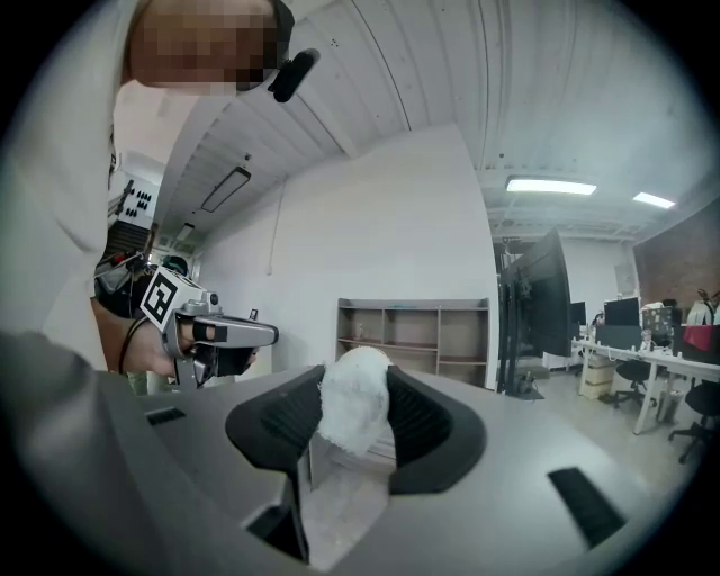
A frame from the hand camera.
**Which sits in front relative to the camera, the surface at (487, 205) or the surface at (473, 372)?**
surface at (473, 372)

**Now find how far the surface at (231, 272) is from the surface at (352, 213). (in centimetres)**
205

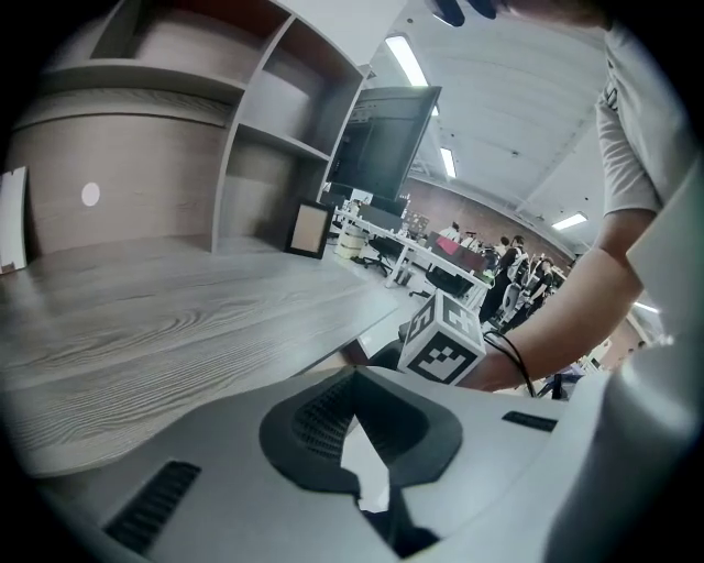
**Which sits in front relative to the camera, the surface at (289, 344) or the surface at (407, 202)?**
surface at (289, 344)

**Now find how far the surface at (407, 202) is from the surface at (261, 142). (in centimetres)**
236

